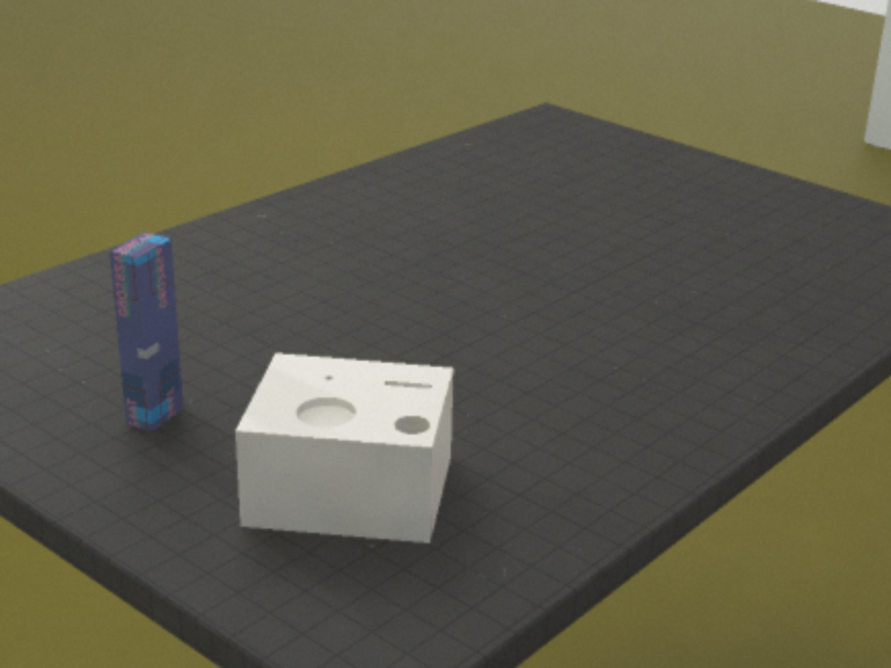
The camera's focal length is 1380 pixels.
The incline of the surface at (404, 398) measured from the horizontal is 2°.
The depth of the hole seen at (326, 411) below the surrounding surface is 7 millimetres.
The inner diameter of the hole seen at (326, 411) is 42 millimetres.
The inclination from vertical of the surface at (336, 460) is 0°.
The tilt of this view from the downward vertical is 63°.
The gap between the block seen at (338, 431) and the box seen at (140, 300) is 95 millimetres.
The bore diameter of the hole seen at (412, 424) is 26 millimetres.
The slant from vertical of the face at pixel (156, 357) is 0°.
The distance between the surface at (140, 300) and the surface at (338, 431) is 203 millimetres.
